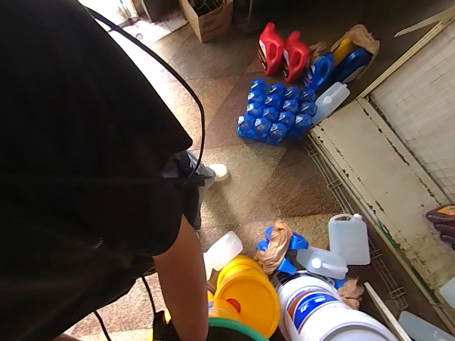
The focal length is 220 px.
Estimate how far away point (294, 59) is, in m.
1.45
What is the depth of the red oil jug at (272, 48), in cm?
152.4
